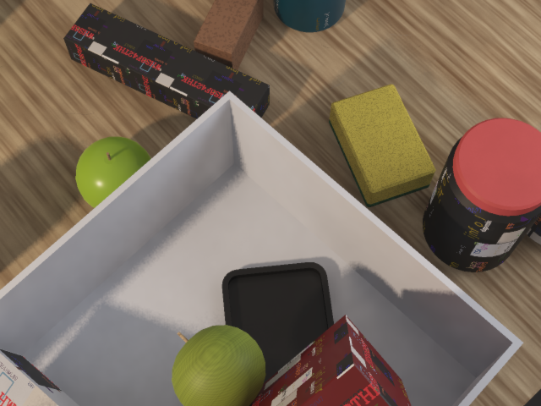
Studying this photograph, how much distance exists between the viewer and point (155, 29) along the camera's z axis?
86.7cm

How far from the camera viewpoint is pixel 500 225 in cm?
65.8

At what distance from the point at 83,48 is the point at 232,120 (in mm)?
188

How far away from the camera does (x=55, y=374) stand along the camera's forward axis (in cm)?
72.2

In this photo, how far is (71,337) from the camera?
28.92 inches

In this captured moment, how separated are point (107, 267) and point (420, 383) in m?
0.28

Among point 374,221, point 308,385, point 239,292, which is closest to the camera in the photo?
point 308,385

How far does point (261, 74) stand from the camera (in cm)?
84.6

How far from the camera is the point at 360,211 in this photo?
2.154ft

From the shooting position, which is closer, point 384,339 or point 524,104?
point 384,339

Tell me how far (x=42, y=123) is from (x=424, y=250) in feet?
1.25

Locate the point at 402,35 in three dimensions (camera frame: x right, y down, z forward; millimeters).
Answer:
(134, -169, 865)

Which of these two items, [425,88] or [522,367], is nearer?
[522,367]

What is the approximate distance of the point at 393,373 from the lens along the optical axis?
63.9cm

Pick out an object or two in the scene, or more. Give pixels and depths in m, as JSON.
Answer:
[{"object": "sponge", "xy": [380, 145], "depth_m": 0.775}]

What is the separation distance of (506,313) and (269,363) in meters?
0.21

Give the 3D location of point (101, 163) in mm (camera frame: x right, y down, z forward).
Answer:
(-145, -34, 735)

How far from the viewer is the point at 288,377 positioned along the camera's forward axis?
1.984 ft
